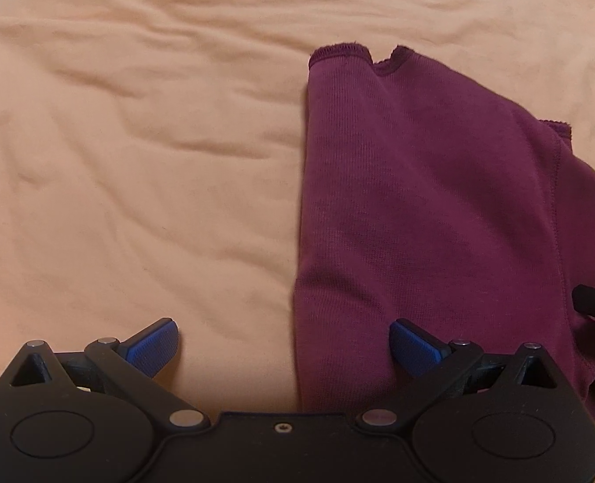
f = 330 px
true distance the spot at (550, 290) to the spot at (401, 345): 5.1 inches
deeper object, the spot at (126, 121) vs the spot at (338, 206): the spot at (126, 121)
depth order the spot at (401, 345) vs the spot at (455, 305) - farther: the spot at (455, 305)
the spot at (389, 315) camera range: 6.1 inches
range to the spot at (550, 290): 6.7 inches
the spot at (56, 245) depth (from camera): 6.6 inches
